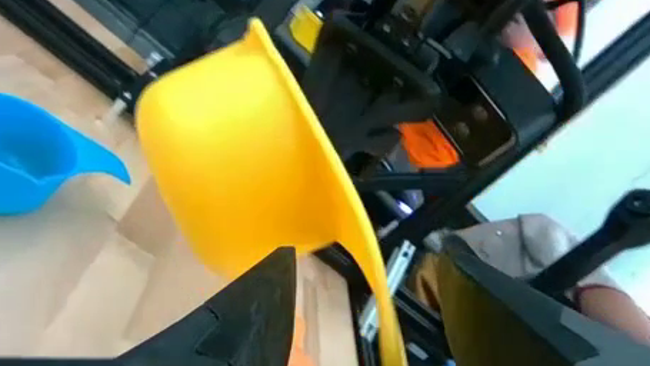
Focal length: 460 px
Query: The spot at (587, 216) from the spot at (579, 203), distance in centimeters?
Result: 8.7 cm
Query: Estimate the camera's range to the spot at (453, 306). (in centimeters)
Result: 9.4 cm
Query: Determine the distance from the spot at (547, 283) to the spot at (453, 306). (in centimeters)
Result: 73.5 cm
Query: Give me the direct distance from the spot at (213, 240) to the spot at (83, 27). (in centimeters)
Result: 60.6 cm
Query: Tell me how far into the scene the spot at (547, 283) sits, measured from the camera. (in centimeters)
Result: 73.7 cm
